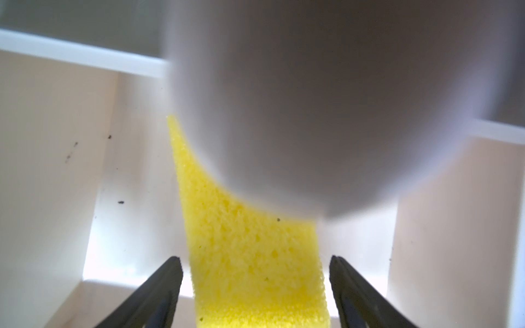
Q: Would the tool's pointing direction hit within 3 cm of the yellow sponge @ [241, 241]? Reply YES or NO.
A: YES
